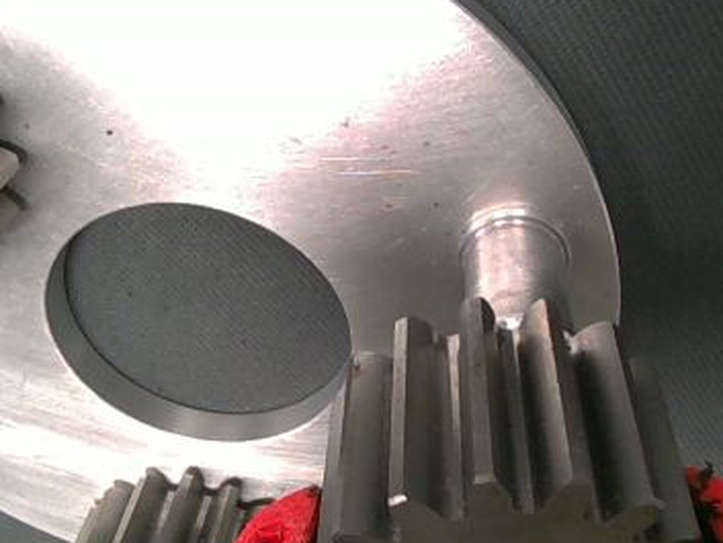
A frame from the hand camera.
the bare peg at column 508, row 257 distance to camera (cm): 10.9
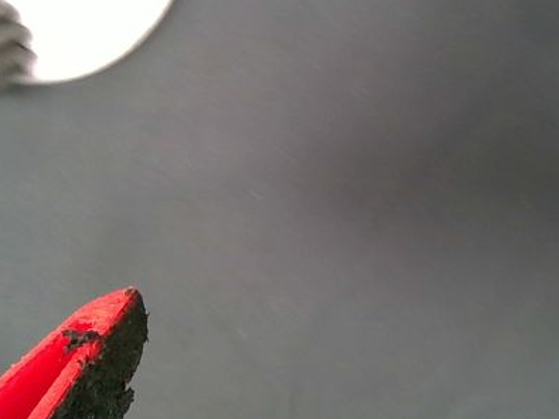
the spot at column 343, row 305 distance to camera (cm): 25.4
